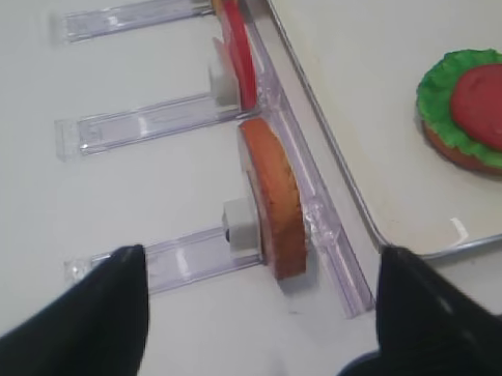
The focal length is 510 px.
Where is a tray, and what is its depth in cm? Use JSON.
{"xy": [372, 0], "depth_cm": 48.9}
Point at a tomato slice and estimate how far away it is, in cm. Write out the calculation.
Position in the image: (235, 40)
Opposite edges: (226, 0), (253, 107)
Span in pixels = sqrt((253 - 226)**2 + (107 - 0)**2) = 110 px
Physical span ~ 8.1 cm
Depth = focal length * physical span / span in pixels = 510 * 8.1 / 110 = 37.6 cm
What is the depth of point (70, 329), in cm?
8.1
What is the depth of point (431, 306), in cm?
8.8
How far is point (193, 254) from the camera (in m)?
0.342
